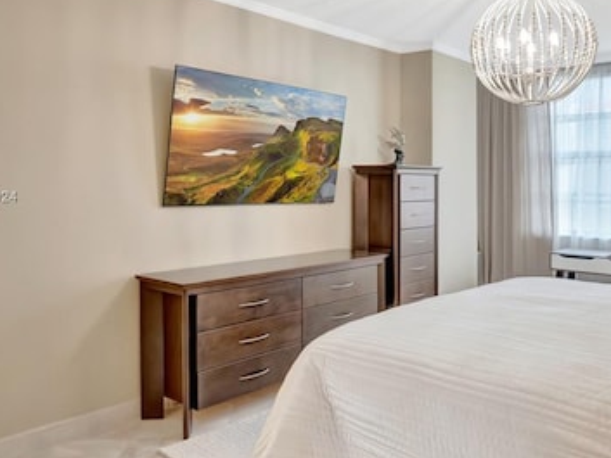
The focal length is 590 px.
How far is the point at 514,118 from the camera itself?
5644 millimetres

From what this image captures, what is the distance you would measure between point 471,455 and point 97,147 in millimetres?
2454

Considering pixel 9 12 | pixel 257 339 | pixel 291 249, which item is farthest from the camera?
pixel 291 249

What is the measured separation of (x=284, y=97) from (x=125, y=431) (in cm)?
223

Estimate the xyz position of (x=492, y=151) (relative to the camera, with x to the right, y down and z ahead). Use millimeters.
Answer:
(1912, -795, 5808)

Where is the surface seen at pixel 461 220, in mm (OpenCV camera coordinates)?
(1426, -81, 5245)

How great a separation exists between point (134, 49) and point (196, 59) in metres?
0.40

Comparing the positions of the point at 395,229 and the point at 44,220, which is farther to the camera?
the point at 395,229

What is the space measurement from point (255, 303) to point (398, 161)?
1785mm

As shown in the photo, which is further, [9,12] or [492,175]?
[492,175]

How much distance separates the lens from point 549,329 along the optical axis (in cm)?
208

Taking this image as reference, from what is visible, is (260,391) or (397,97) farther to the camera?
(397,97)

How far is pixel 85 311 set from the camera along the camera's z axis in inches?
125

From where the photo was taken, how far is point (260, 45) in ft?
12.9

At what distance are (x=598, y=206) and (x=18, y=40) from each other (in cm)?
478

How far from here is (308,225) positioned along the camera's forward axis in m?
4.37

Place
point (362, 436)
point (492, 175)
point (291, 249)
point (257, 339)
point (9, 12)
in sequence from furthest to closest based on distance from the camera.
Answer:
1. point (492, 175)
2. point (291, 249)
3. point (257, 339)
4. point (9, 12)
5. point (362, 436)

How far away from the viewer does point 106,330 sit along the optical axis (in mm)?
3272

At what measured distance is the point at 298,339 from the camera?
359cm

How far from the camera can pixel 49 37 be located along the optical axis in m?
2.97

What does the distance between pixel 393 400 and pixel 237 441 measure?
1.48 meters

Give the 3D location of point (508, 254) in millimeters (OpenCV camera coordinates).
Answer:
(2046, 260, 5777)

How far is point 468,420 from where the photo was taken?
161 cm
